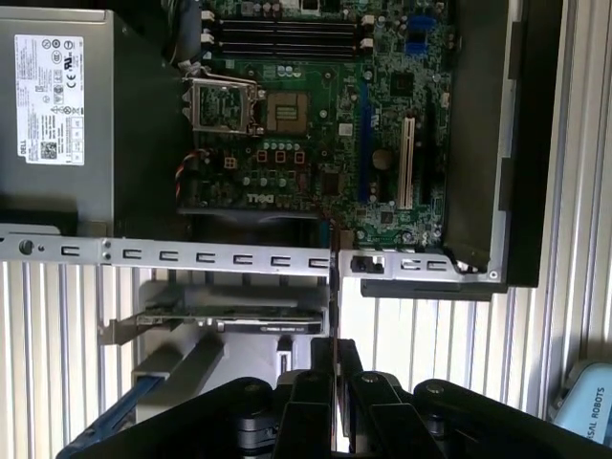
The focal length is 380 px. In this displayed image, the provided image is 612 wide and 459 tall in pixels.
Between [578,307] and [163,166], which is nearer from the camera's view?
[163,166]

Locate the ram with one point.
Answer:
[334, 288]

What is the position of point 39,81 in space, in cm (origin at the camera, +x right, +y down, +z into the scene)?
(-16.5, -9.4, 23.1)

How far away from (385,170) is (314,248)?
180mm

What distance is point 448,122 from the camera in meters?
0.365

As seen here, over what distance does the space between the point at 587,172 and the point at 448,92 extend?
16.6cm

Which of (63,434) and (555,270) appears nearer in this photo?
(555,270)

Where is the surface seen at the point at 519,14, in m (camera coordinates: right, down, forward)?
(0.121, -0.124, 0.212)

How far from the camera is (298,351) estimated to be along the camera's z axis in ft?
1.285

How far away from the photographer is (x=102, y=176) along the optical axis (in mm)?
235

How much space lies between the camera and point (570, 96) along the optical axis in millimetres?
372

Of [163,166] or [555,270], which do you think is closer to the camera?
[163,166]

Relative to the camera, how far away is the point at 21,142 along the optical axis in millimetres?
234

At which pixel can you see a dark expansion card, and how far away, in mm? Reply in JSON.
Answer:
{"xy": [230, 320], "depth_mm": 318}

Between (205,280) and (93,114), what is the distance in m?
0.205

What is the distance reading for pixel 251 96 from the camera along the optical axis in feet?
1.190

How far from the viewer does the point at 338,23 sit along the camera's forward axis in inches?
13.97

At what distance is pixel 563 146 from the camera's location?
0.376 metres

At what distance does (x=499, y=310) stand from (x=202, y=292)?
31.1 centimetres
